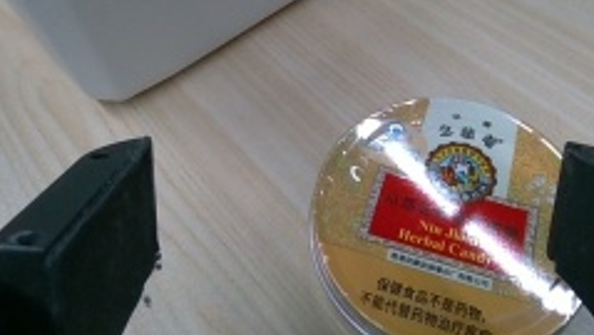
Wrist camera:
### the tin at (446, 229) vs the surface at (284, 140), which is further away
surface at (284, 140)

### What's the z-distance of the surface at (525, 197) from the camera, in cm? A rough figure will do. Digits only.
14

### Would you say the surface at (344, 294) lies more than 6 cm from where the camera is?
Yes

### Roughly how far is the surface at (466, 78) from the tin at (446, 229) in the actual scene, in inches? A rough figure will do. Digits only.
3

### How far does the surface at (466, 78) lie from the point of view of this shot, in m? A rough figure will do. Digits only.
0.19

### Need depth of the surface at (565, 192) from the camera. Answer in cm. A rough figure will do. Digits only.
9

